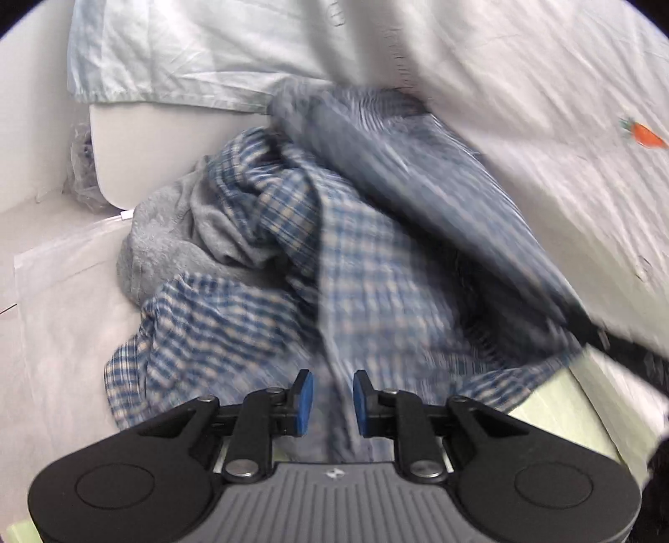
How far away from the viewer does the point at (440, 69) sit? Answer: I'd say 272 millimeters.
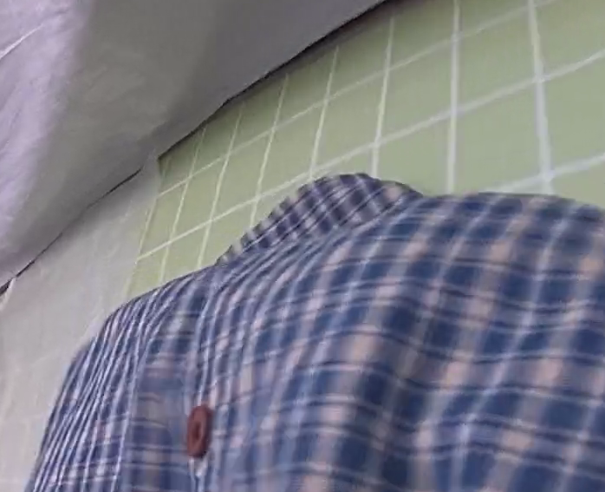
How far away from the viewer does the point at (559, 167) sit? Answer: I'd say 196 millimeters.
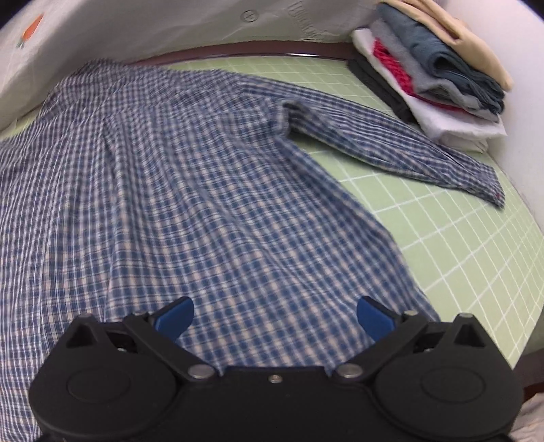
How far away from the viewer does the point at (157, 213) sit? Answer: I'd say 174 millimeters.
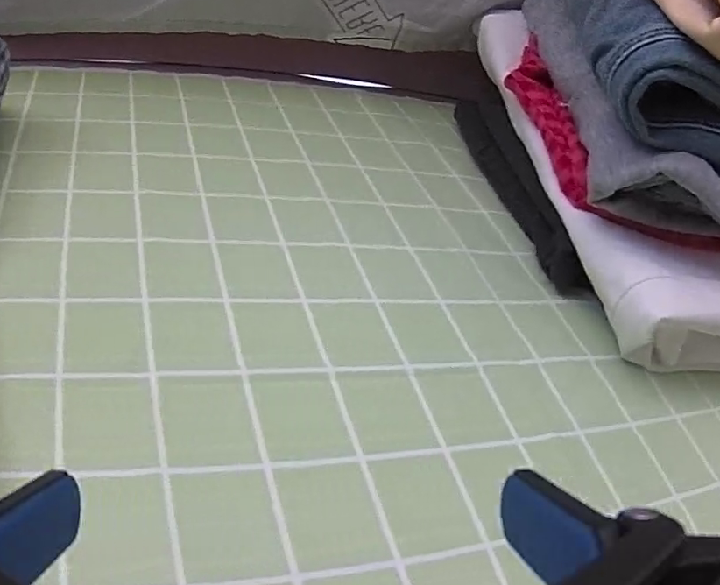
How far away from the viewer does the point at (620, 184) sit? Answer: I'd say 323 millimeters.
